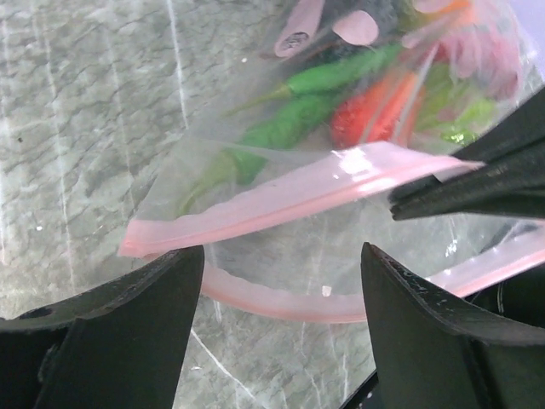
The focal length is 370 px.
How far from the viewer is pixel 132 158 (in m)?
0.231

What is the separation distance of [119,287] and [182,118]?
0.173 meters

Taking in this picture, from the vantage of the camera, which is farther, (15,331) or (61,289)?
(61,289)

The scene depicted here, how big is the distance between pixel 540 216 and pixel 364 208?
16.3 cm

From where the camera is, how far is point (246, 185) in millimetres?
246

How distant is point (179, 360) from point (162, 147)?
0.499ft

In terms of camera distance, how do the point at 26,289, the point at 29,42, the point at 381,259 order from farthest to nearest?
1. the point at 29,42
2. the point at 26,289
3. the point at 381,259

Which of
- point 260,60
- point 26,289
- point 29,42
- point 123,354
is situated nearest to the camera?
point 123,354

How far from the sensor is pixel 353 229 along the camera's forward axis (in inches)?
11.36

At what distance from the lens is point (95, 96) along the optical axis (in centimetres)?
22.9

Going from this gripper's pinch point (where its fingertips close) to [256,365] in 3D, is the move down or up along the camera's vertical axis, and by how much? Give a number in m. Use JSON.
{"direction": "down", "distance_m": 0.086}

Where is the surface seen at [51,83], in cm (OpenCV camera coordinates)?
(-12.8, -7.0, 22.1)

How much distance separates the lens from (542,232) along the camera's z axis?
0.534ft

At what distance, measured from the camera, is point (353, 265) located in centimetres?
28.3

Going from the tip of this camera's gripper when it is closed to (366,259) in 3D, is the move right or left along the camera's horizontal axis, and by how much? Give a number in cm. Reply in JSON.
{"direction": "right", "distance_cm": 3.0}

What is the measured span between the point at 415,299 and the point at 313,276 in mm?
185

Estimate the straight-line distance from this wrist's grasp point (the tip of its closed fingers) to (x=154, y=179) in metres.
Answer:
0.120

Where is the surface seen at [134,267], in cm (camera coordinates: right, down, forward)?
(-8.1, 3.7, 22.1)

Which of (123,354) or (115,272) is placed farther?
(115,272)

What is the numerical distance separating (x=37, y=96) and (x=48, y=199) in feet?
0.197

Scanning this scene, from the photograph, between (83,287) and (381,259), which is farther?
(83,287)

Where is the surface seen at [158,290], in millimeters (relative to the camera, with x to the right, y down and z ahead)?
(-31, 23, 102)

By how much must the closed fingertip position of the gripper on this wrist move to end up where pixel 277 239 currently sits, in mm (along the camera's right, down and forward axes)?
(0, 6, 111)

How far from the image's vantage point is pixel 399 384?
0.088 m

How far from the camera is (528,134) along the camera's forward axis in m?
0.106

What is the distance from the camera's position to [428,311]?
0.077m
